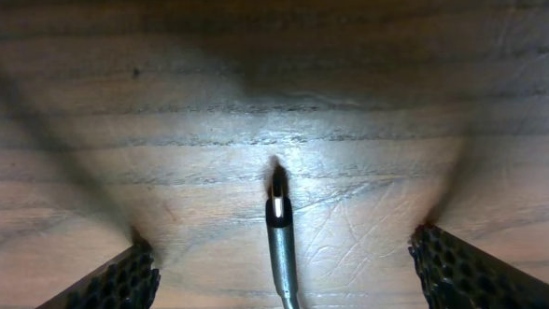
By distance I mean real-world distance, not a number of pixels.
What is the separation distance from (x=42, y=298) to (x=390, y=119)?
14.1cm

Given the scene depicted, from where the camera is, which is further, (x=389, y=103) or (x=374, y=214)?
(x=374, y=214)

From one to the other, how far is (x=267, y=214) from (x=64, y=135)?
0.156 feet

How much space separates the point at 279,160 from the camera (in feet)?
0.23

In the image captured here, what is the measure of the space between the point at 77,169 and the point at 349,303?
0.12 meters

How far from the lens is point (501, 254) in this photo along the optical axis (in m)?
0.11

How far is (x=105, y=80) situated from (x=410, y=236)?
0.09 m

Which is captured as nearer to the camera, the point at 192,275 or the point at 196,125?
the point at 196,125

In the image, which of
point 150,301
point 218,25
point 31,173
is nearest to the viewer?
point 218,25

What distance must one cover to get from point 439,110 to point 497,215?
0.05 m

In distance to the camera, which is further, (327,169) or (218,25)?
(327,169)

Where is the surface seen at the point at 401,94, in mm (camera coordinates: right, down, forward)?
(25, -12, 60)

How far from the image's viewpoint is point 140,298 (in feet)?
0.30

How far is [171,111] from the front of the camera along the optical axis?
60 mm

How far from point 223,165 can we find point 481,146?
2.36 inches

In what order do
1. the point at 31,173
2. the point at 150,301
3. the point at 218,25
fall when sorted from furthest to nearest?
1. the point at 150,301
2. the point at 31,173
3. the point at 218,25

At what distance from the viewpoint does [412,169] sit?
0.243ft

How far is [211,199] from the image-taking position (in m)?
0.08

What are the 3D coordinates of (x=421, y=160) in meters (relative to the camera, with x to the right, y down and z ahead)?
(0.035, 0.001, 0.072)

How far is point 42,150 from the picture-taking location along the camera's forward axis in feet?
0.21

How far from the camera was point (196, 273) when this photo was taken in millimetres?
108

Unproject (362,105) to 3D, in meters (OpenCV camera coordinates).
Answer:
(0.018, -0.010, 0.061)

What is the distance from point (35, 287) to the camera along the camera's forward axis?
0.363 ft
